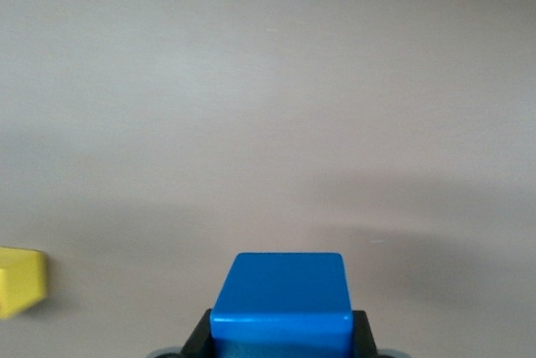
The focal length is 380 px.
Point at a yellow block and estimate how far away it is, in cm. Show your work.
Location: (19, 281)
Edges: (23, 249), (23, 312)
Apparent size = 312 - 249 = 63 px
True size ≈ 6.0 cm
Distance = focal length × true size / apparent size = 380 × 6.0 / 63 = 36.2 cm
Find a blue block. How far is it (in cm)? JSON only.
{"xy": [282, 334], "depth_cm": 13.8}
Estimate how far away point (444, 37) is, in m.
0.326
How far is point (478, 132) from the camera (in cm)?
33.9
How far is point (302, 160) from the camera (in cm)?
35.1
